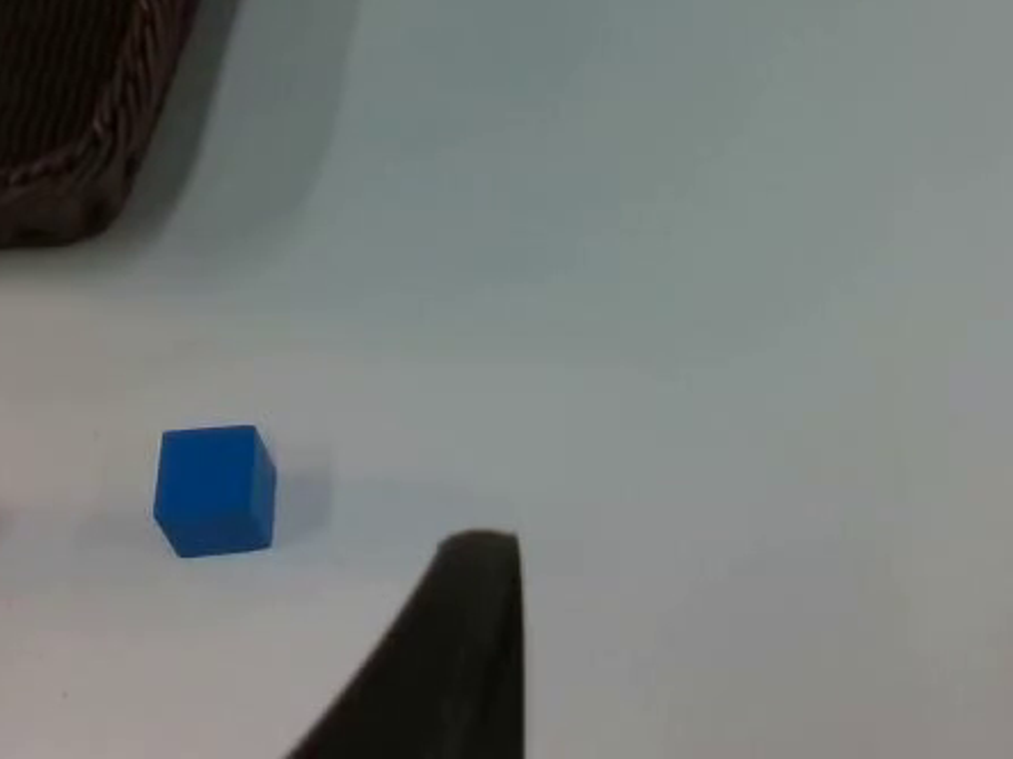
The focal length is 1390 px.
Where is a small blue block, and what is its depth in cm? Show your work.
Location: (213, 472)
Endpoints: (214, 428), (214, 554)
Apparent size = 554 − 428 = 126 px
True size ≈ 3.9 cm
Distance = focal length × true size ÷ apparent size = 1390 × 3.9 ÷ 126 = 43.0 cm
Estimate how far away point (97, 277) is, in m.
0.510
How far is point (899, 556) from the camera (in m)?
0.424
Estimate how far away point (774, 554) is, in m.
0.426
